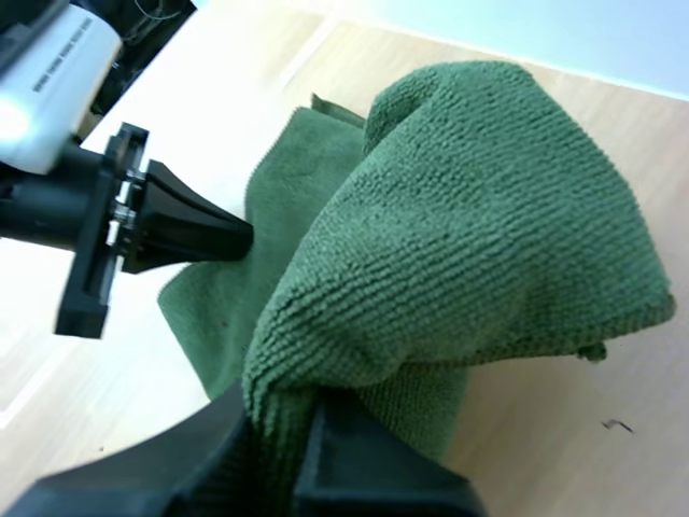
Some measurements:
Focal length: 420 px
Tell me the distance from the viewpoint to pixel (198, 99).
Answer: 39.4 centimeters or so.
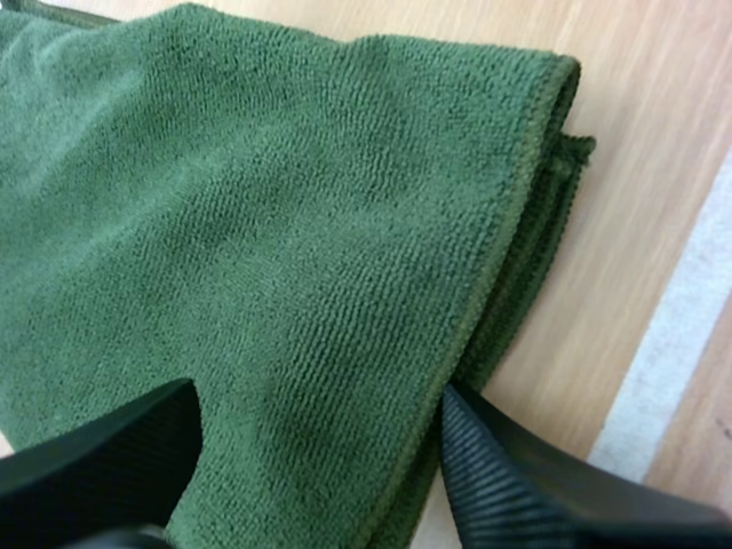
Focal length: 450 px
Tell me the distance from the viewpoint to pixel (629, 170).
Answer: 11.6 centimeters or so.
